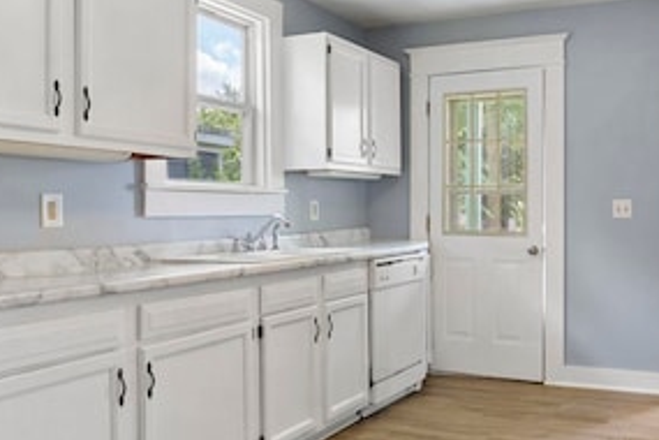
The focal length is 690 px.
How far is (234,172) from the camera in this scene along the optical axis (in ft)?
12.2

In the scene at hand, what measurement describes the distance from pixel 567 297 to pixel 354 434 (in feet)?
5.22

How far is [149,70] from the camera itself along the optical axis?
2.77 meters

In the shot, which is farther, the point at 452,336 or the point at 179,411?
the point at 452,336

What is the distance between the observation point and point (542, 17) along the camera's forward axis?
4.16m

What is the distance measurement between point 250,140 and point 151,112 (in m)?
1.01

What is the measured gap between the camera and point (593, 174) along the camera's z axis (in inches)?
157

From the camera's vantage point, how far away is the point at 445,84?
4.51m

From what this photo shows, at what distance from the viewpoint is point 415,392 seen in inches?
162

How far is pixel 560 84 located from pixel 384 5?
120cm

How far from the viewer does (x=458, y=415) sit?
362 cm

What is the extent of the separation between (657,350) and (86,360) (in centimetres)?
308

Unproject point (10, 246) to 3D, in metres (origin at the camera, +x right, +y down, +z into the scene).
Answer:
(-1.06, 0.08, 2.63)

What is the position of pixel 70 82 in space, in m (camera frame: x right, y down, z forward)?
(-0.83, -0.47, 2.50)

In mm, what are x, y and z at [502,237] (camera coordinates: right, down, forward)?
(1135, 112, 4324)

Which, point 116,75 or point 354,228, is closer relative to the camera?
point 116,75

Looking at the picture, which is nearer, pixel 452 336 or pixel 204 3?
pixel 204 3

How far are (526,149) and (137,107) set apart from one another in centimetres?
247

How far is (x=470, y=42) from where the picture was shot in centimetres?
439

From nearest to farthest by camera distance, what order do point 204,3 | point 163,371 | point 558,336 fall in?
point 163,371
point 204,3
point 558,336

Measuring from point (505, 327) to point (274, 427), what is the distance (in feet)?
6.28

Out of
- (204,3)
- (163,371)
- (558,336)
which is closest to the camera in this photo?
(163,371)

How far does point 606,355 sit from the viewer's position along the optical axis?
156 inches
